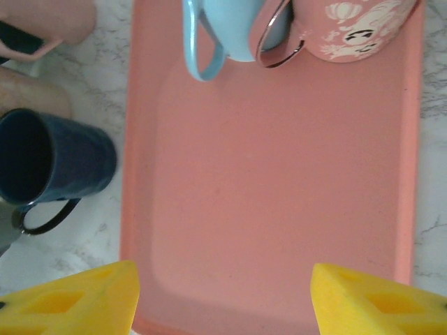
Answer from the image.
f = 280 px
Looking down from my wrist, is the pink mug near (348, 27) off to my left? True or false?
false
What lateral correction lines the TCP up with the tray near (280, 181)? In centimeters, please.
5.0 centimeters right
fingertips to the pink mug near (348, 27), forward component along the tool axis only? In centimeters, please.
13.1 centimeters
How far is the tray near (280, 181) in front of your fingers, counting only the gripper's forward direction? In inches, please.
6.1 inches
